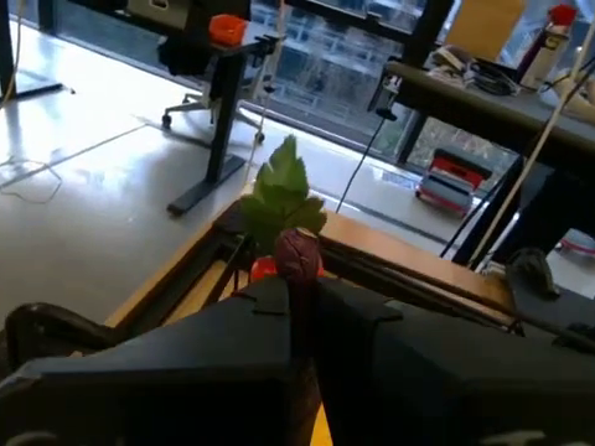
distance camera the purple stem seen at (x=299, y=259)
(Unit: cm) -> About 10.3 cm.
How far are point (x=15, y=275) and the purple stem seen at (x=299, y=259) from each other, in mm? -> About 1463 mm, straight-line.
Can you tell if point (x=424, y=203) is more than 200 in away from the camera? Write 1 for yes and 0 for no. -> 0
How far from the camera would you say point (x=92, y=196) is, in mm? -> Its depth is about 1694 mm.
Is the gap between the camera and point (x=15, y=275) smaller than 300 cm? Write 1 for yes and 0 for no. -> 1
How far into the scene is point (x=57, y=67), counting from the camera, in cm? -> 270.9 cm.
